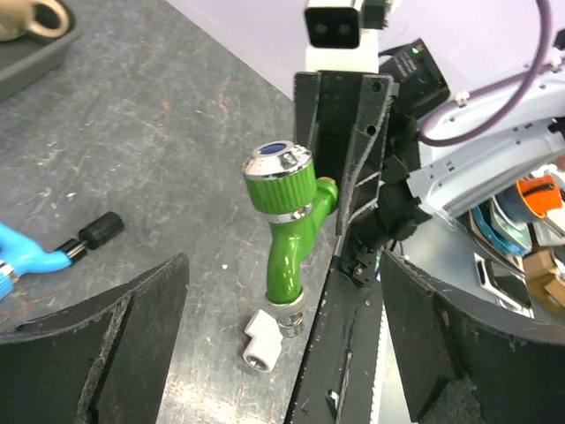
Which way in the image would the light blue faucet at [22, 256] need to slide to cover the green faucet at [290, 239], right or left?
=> right
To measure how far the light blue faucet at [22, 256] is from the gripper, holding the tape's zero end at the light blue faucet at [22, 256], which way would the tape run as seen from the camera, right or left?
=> right
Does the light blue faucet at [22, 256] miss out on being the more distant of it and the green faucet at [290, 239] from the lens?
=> no
